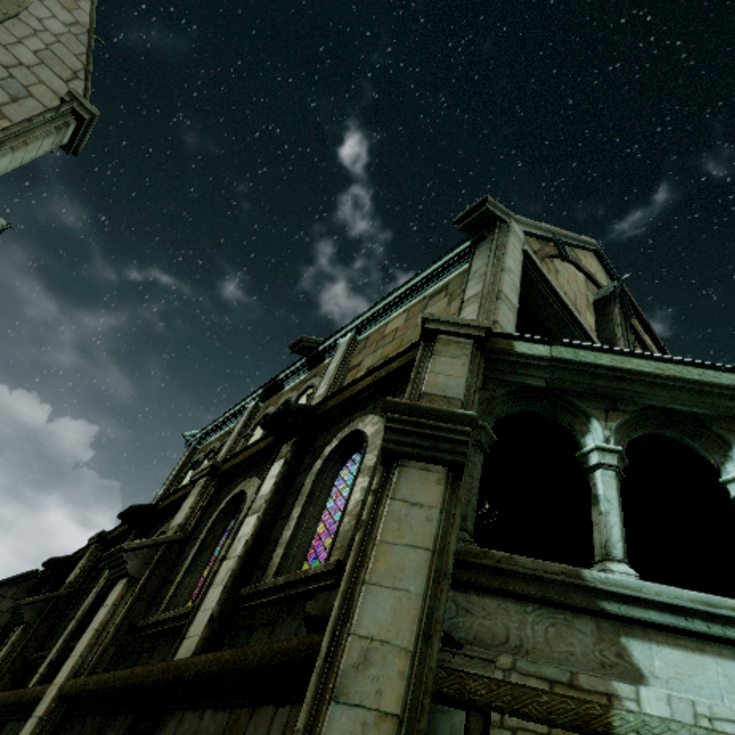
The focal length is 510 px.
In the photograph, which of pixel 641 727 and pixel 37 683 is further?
pixel 37 683

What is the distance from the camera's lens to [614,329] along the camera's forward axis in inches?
478

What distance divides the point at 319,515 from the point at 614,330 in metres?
9.59

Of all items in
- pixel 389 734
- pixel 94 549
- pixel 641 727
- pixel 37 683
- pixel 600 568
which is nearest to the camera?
pixel 389 734

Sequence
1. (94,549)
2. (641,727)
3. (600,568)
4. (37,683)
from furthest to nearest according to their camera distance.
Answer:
1. (94,549)
2. (37,683)
3. (600,568)
4. (641,727)

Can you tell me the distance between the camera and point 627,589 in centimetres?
348

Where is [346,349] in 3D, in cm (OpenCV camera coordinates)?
(-45, -38, 1230)

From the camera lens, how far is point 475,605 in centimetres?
358

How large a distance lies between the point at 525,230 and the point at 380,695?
34.3 ft

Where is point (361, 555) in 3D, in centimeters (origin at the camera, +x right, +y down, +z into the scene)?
(-4, 131, 346)

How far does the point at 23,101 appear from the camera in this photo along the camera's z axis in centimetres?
984

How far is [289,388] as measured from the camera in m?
14.4

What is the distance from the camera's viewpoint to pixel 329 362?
12.5 meters

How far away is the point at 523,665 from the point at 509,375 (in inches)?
119

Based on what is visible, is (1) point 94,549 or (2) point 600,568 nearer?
(2) point 600,568

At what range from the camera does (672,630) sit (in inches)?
132

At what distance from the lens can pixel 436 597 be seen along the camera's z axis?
127 inches

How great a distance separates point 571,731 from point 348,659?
1.41 metres

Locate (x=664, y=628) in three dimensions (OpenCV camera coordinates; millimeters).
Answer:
(2136, 1881, 3358)

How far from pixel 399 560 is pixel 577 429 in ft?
9.18

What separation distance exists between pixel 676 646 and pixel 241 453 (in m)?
6.53

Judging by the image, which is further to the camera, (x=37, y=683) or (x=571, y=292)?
(x=571, y=292)

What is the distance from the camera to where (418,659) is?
2.91 meters
